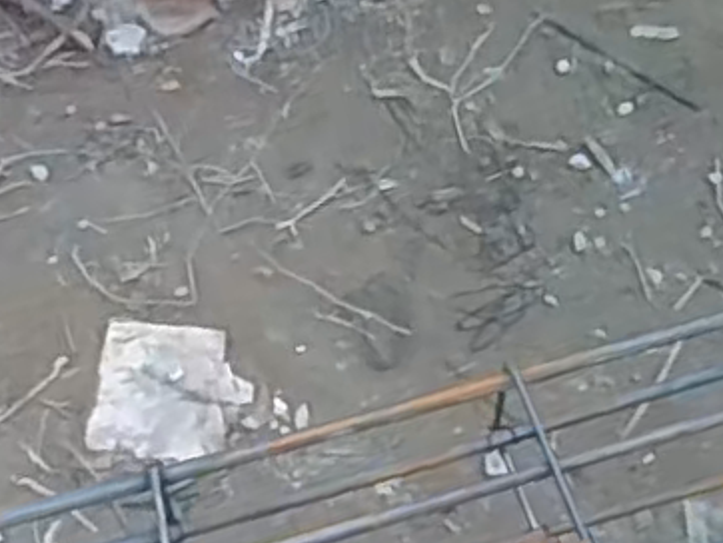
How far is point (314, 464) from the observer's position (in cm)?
90.3

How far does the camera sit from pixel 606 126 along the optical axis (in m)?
1.076

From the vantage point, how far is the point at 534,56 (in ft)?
3.682

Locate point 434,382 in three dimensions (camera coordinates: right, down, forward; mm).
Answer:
(61, 91, 932)

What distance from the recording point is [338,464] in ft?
2.973

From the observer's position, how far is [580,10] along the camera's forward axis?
1148 mm

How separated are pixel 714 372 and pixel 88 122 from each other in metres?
0.653

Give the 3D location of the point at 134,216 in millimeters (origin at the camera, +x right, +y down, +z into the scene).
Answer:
(-200, -48, 1027)

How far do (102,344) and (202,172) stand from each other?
0.632ft

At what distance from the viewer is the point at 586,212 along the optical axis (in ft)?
3.356

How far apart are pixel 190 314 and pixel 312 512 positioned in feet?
0.723

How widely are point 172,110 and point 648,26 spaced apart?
1.557 ft

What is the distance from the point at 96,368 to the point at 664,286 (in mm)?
487

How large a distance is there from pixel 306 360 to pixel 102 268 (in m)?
0.201

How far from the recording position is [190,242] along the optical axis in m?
1.008

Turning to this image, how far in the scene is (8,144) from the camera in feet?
3.543

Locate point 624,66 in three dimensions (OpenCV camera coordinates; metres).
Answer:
(0.257, -0.199, 1.109)

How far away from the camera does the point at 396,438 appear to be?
0.910m

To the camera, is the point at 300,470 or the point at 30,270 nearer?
the point at 300,470
